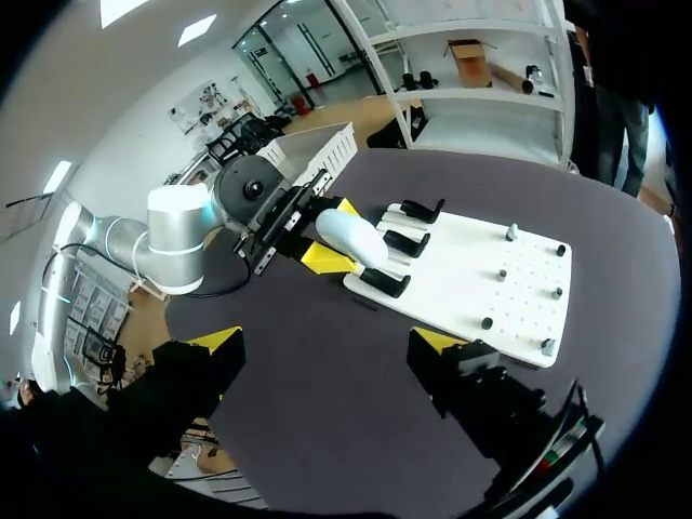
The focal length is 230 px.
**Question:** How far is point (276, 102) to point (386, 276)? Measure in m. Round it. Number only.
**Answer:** 5.08

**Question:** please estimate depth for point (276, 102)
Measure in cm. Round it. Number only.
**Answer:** 399

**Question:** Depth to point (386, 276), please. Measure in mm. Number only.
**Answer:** 268

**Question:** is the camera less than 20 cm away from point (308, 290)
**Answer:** nope

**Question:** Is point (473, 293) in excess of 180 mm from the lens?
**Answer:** yep

